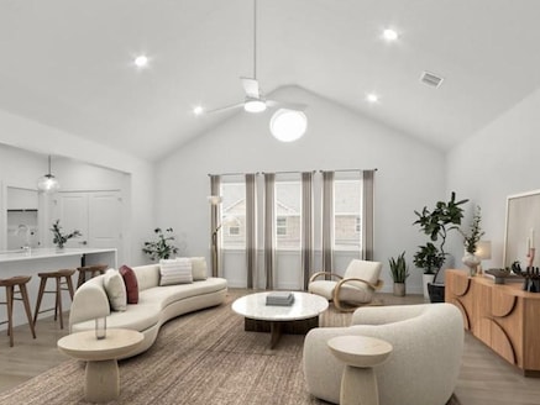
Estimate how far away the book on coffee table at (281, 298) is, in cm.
452.7
